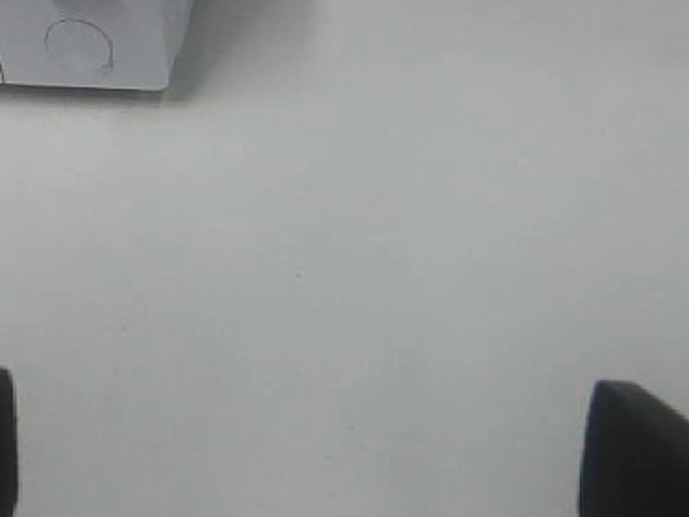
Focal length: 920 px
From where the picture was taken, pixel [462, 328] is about 43.3 centimetres away.
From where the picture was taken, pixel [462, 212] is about 48.1 centimetres away.
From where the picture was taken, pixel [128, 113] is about 51.8 centimetres away.
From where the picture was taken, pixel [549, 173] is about 50.4 centimetres away.
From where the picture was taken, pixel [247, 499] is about 37.4 centimetres away.
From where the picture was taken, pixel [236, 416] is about 39.8 centimetres away.
